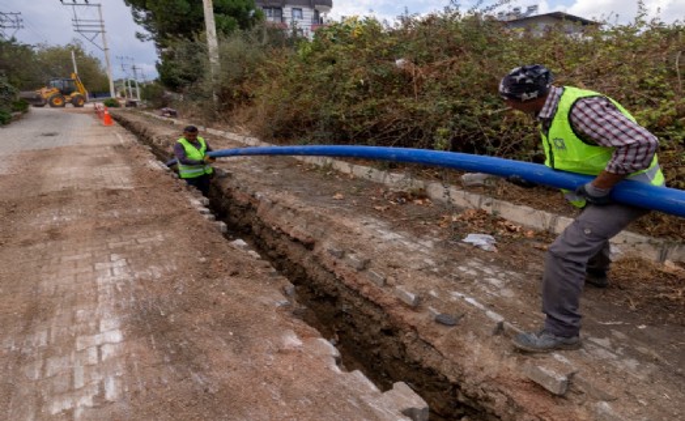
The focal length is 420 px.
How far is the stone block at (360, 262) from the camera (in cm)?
400.8
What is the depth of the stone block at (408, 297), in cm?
337.2
